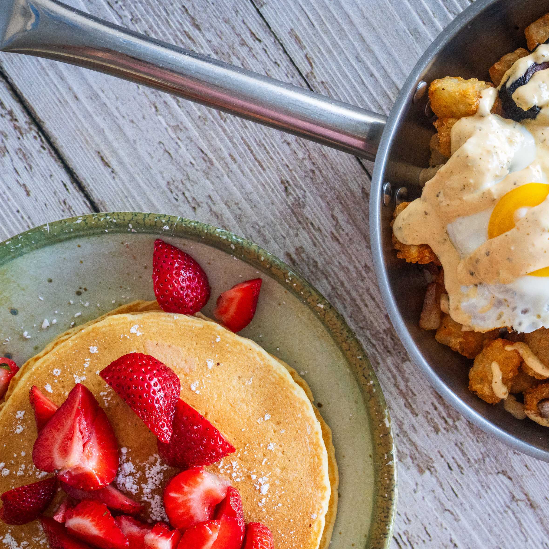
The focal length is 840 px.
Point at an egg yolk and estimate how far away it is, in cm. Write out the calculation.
Location: (514, 206)
Endpoints: (488, 230), (548, 183)
Size in the image = sqrt((548 - 488)**2 + (230 - 183)**2) = 76 px
Real size ~ 3.1 cm
Distance from the camera = focal length * real size / size in the image = 840 * 3.1 / 76 = 34.3 cm
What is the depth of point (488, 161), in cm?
34.3
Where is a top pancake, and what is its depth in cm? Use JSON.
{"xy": [254, 471], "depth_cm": 37.8}
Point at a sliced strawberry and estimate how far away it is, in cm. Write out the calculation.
Location: (78, 443)
Endpoints: (73, 388), (84, 488)
Size in the image = sqrt((84 - 73)**2 + (488 - 388)**2) = 101 px
Real size ~ 4.4 cm
Distance from the camera = focal length * real size / size in the image = 840 * 4.4 / 101 = 36.6 cm
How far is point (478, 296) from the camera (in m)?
0.35
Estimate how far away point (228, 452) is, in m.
0.37
